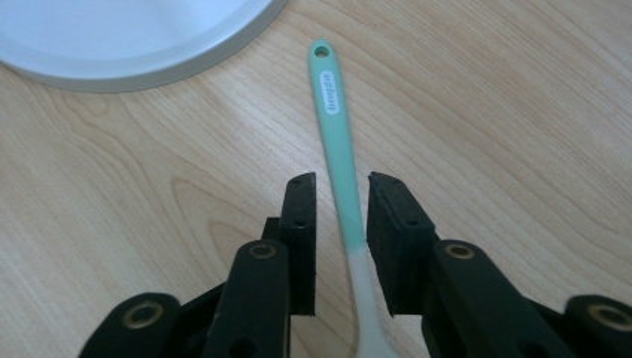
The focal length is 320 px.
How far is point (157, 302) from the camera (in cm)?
6.0
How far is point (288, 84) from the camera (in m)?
0.169
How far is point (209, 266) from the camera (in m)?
0.146
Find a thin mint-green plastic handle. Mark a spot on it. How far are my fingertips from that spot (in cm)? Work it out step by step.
Where the fingertips would meet: pixel (340, 203), depth ≈ 11.2 cm
Thin mint-green plastic handle: pixel (328, 87), depth ≈ 16.2 cm
Forward = object depth − fingertip depth = 16.2 − 11.2 = 5.0 cm
Right of the fingertips ≈ -0.2 cm
Down from the fingertips ≈ -5.4 cm
Total distance = √(forward² + right² + down²) = √(5.0² + (-0.2)² + (-5.4)²) = 7.4 cm
